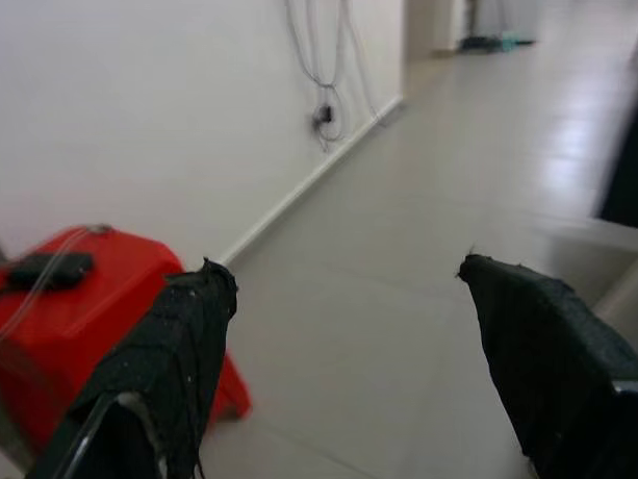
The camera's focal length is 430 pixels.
Prompt: How far is pixel [519, 295] from where the picture was taken in inches? Format: JSON
Response: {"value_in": 3.3}

Prompt: Is pixel [272, 443] further away from the camera than pixel [508, 272]? Format: JSON
Response: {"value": true}

Prompt: What's the distance between pixel [501, 338] and pixel [413, 459] in inches? Format: JSON
Response: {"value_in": 34.7}

Prompt: Given pixel [413, 459] and pixel [585, 310], return the one farther from the camera. Format: JSON
Response: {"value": "pixel [413, 459]"}

Prompt: How far is pixel [202, 302] from where the picture was taken in inches? Format: JSON
Response: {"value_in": 3.3}

Prompt: How much distance separates the camera from pixel [501, 338] in inches? Format: JSON
Response: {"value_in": 3.4}

Prompt: Compute the norm of the vector from pixel [202, 302] to pixel [508, 272]. Answer in inches. Format: JSON
Response: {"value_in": 2.5}

